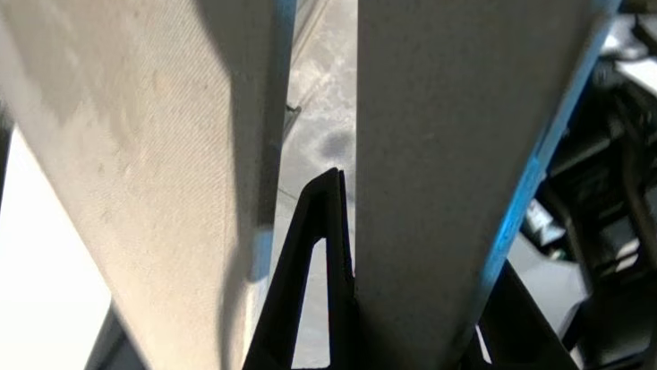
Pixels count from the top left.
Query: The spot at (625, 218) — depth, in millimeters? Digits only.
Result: 927
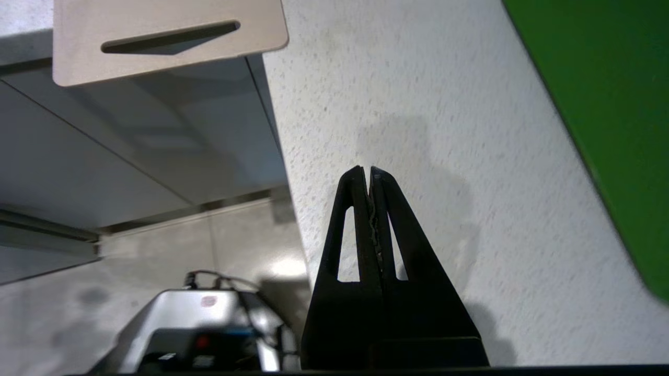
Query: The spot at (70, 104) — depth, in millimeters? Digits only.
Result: 537
